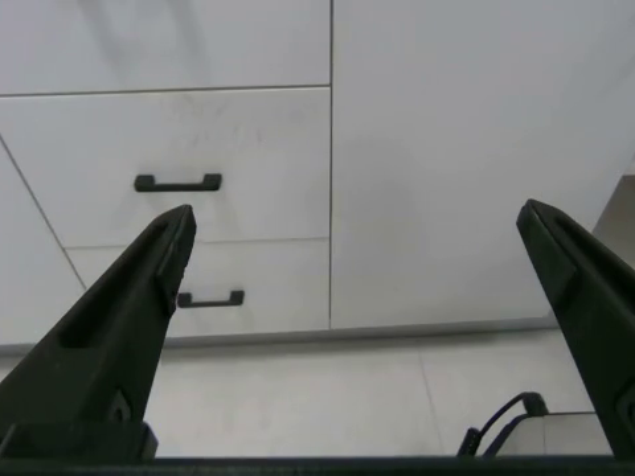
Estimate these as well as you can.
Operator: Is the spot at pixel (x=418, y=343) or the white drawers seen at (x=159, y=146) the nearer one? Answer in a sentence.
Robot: Of the white drawers seen at (x=159, y=146) and the spot at pixel (x=418, y=343), the one nearer the lens is the white drawers seen at (x=159, y=146).
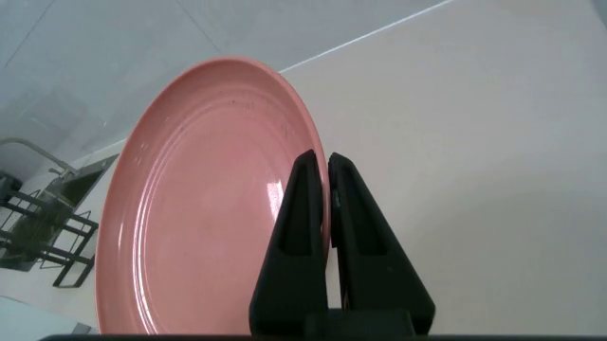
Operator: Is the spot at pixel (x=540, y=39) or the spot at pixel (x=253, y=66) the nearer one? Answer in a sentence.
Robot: Of the spot at pixel (x=253, y=66) and the spot at pixel (x=540, y=39), the one nearer the lens is the spot at pixel (x=253, y=66).
